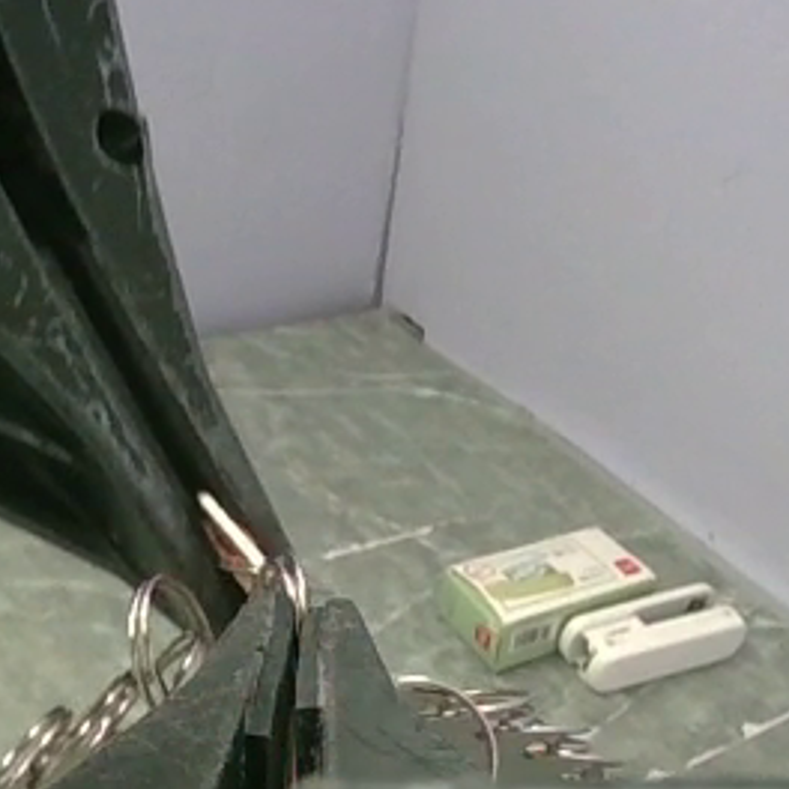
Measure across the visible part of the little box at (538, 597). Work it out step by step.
Actual span ≈ 11.9 cm
Edges: (453, 626), (643, 562)
Apparent span = √((643 - 453)² + (626 - 562)²) = 200 px
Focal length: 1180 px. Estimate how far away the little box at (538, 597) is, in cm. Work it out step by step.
Distance from the camera = focal length · actual span / apparent span = 1180 · 11.9 / 200 = 70.2 cm
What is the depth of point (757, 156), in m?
0.684
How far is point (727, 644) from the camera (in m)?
0.657
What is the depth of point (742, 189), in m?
0.698
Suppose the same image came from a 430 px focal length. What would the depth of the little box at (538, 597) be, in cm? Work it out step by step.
Distance from the camera = focal length · actual span / apparent span = 430 · 11.9 / 200 = 25.6 cm
